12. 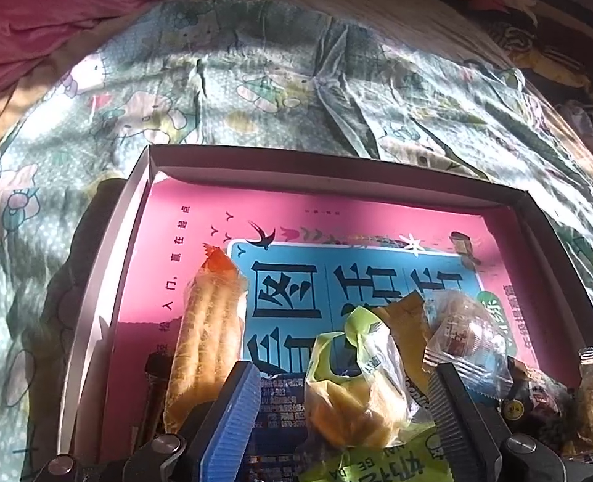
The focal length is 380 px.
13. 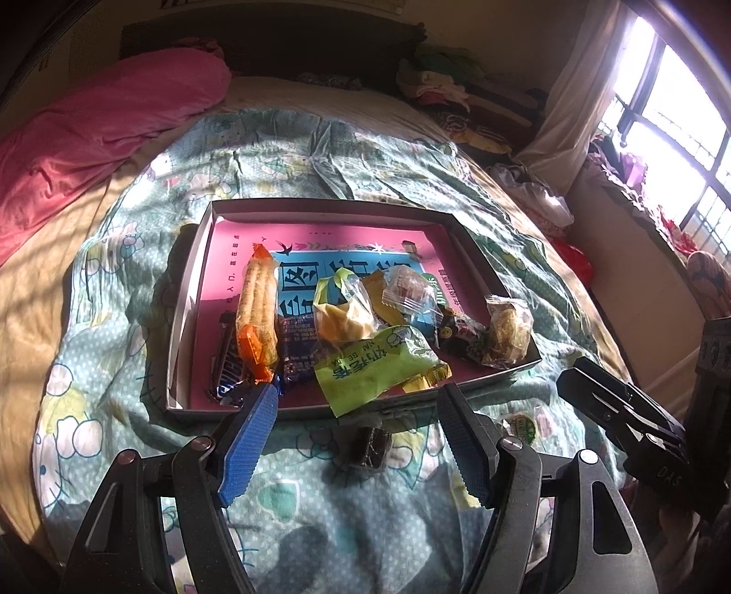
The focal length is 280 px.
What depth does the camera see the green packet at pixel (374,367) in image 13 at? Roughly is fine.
17 cm

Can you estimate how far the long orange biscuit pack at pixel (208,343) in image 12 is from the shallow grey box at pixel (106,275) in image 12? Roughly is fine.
9 cm

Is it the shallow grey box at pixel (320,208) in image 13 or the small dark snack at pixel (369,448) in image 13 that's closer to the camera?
The small dark snack

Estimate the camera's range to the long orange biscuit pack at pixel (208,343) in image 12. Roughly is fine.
13 cm

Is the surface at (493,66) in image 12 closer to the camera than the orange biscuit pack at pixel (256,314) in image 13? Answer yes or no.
No

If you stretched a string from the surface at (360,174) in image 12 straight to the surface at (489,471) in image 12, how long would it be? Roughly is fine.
23 cm

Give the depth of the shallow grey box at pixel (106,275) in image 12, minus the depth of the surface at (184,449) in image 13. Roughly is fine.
12 cm

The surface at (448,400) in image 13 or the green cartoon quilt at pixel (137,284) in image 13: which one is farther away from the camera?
The green cartoon quilt at pixel (137,284) in image 13

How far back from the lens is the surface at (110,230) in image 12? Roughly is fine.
19 cm

